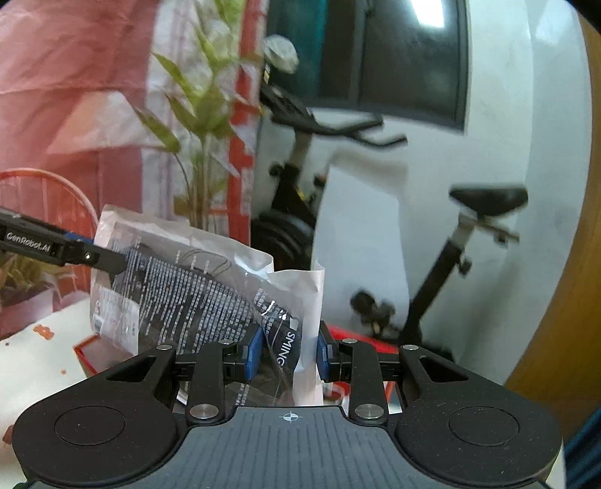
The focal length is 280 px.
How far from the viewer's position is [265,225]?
3.348ft

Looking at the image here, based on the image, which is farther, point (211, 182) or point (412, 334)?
point (412, 334)

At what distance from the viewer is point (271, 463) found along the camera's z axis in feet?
0.138

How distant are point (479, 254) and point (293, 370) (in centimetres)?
107.3

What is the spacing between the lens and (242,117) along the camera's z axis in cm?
74.0

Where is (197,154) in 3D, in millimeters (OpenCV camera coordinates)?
(-235, -284, 664)

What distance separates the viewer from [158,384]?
67 millimetres

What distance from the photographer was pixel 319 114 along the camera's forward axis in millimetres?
1095

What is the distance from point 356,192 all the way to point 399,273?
1.015 feet

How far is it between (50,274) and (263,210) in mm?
763

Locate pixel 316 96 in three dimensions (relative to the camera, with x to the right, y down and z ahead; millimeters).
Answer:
(145, -842, 1235)

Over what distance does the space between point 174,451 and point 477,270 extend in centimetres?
116.3

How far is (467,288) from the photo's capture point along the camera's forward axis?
0.962 metres

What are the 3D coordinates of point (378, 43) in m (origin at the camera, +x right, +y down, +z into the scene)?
(0.419, -1.020, 0.949)

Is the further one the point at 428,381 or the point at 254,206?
the point at 254,206

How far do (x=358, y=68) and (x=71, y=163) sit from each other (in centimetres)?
121.5

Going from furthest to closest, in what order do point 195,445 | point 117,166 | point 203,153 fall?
point 203,153
point 117,166
point 195,445

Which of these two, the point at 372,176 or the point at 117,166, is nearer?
the point at 117,166

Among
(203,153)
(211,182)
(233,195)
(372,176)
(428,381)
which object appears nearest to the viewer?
(428,381)

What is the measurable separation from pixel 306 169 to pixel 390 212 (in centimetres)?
34.5

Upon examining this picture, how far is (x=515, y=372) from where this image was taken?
45.0 centimetres

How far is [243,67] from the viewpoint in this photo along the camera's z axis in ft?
2.163

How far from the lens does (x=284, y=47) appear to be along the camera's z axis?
3.491ft
